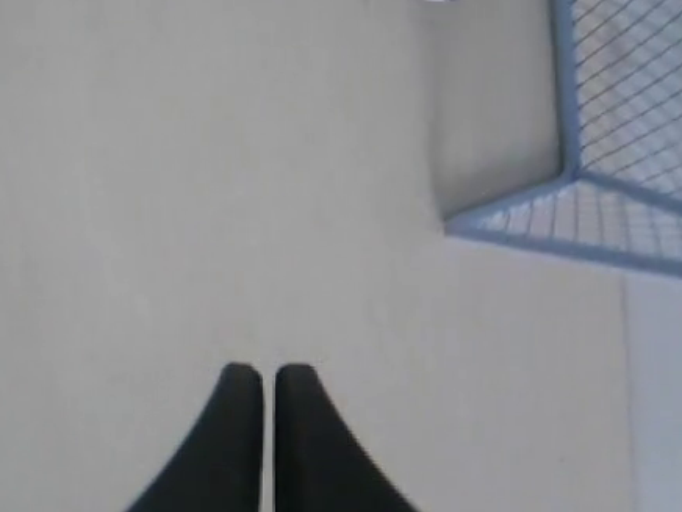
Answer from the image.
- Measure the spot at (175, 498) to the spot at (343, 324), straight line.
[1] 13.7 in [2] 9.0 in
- 2
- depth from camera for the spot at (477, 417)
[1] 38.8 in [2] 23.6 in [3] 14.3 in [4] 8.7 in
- 3
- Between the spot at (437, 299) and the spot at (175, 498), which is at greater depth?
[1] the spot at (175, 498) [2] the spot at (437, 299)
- 2
